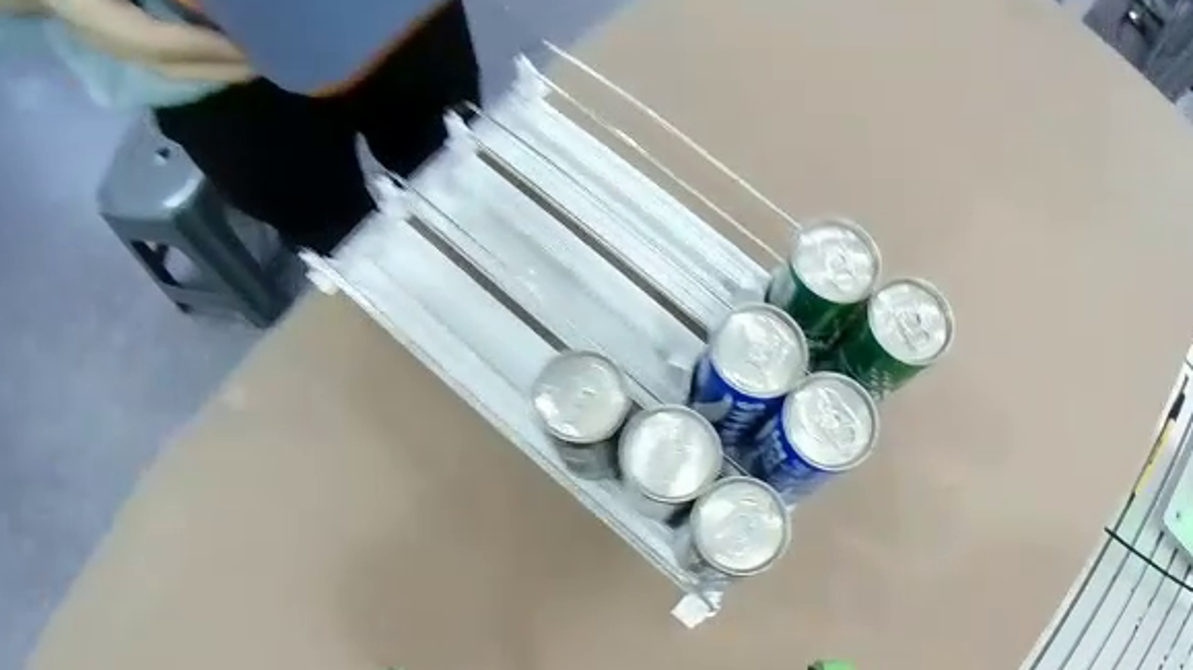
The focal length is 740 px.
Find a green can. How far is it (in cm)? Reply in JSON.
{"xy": [899, 339], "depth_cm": 38.2}
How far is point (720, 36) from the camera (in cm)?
57.6
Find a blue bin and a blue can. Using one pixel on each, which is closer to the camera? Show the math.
Blue bin: at (312, 15), depth ~ 26.2 cm
Blue can: at (757, 359), depth ~ 37.9 cm
Depths: 26.2 < 37.9
Closer: blue bin
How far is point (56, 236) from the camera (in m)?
1.51
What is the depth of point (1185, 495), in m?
0.64
